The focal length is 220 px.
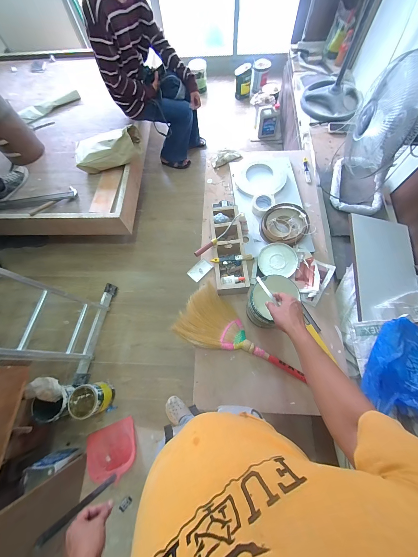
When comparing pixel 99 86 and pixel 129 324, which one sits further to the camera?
pixel 99 86

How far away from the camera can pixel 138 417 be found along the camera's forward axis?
1.310 meters

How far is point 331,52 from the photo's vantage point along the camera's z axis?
5.369ft

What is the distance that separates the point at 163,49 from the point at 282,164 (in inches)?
46.16

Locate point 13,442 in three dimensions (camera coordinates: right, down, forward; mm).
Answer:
(-1044, 875, 1152)

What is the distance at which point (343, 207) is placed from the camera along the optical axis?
45.64 inches

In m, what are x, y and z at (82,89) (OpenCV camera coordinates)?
(-1.076, -1.615, 1.844)

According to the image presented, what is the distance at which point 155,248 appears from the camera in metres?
1.780

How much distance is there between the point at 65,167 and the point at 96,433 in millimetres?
1839

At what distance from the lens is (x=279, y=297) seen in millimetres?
631

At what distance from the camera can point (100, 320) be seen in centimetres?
149.3

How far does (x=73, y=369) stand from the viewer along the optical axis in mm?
1464

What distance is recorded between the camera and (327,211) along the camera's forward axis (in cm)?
121.2

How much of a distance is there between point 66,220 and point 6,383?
1070 mm

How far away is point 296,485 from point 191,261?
155.7cm

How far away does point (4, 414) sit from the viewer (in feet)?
2.607

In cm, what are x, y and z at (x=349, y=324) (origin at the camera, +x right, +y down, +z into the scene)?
(61.9, 20.1, 95.2)

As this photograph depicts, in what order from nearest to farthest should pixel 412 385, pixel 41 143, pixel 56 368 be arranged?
pixel 412 385 → pixel 56 368 → pixel 41 143

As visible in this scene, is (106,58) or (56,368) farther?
(56,368)

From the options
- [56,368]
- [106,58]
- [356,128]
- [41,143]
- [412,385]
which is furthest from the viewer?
[41,143]

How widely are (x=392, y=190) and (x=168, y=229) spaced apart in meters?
1.503

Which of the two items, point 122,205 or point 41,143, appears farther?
point 41,143

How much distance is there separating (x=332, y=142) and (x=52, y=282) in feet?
6.984
